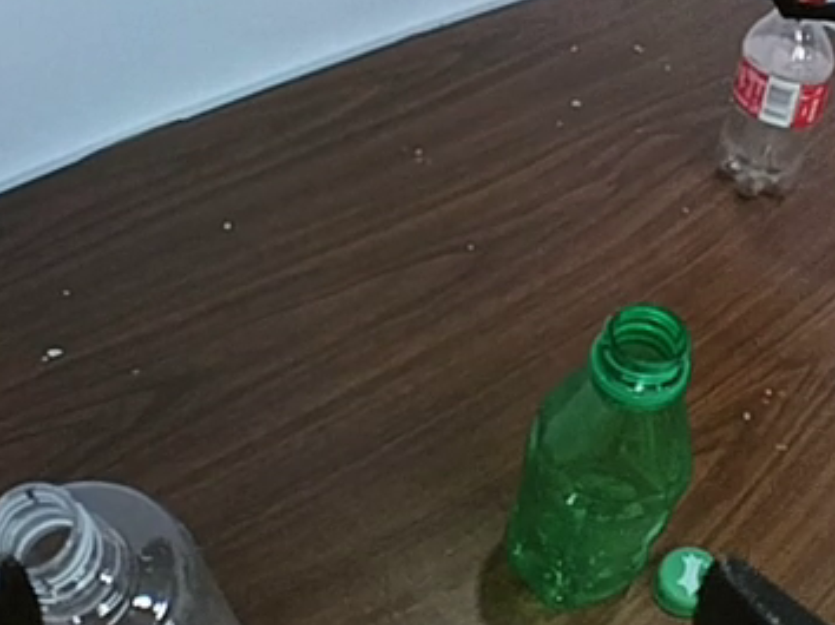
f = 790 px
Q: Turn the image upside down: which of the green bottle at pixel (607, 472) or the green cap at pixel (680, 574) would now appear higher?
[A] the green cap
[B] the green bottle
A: A
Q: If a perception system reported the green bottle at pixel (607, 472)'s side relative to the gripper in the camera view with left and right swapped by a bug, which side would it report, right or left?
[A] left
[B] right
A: A
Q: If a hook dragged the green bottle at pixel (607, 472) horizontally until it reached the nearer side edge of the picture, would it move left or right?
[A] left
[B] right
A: B
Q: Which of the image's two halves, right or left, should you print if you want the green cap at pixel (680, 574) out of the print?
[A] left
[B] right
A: A
